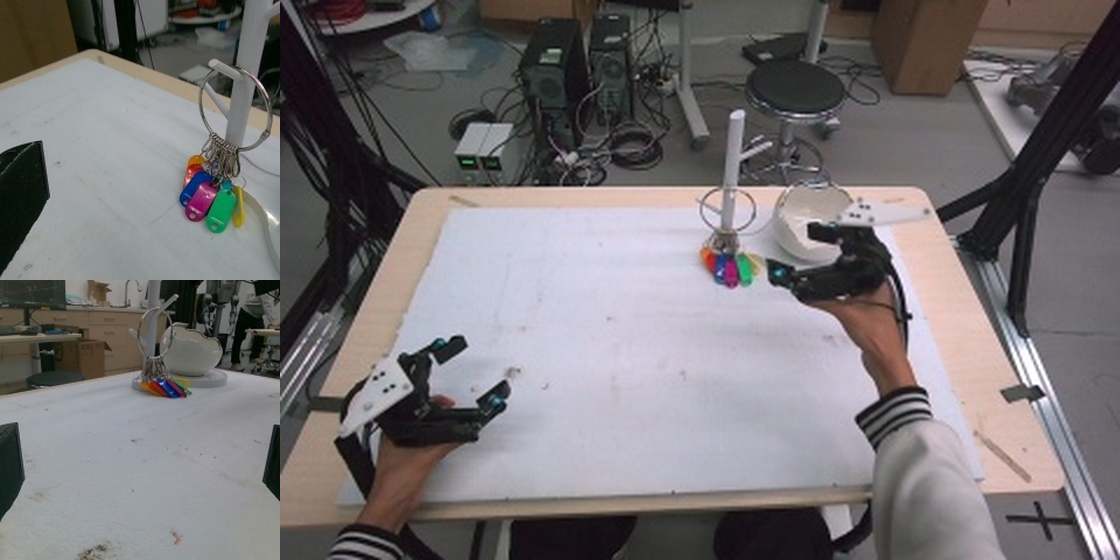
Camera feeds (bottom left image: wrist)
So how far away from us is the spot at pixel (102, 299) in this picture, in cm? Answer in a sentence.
I'd say 302.6 centimetres.
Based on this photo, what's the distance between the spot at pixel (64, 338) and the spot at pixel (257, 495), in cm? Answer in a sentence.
That's roughly 165.5 centimetres.
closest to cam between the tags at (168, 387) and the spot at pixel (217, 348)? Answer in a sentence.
It's the tags at (168, 387).
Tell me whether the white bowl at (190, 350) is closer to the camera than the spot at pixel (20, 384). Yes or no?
yes
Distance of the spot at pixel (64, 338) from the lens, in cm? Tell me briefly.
Around 163.9 centimetres.
